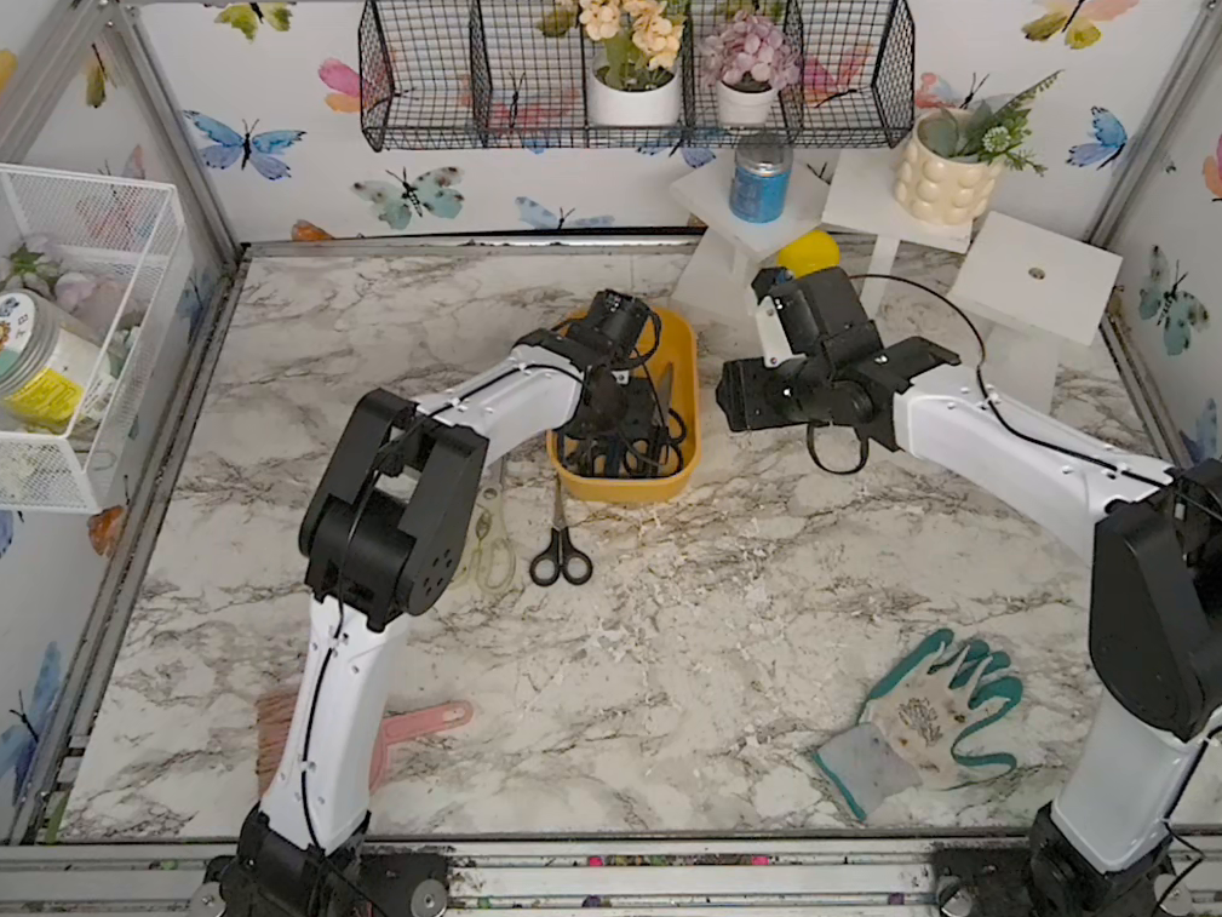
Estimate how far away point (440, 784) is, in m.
0.818
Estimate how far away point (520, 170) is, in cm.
119.6
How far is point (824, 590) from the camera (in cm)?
93.5
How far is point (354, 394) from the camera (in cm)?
108.8
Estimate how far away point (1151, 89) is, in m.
1.086
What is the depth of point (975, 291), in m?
0.981
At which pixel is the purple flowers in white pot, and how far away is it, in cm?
(747, 58), 89.6 cm
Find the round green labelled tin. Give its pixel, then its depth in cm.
(39, 360), 64.5 cm
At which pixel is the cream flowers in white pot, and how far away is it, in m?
(631, 21), 0.822 m
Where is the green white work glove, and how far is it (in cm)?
(910, 731), 82.8 cm
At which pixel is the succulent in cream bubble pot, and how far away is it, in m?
(952, 161), 0.875 m
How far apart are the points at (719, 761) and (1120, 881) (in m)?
0.322
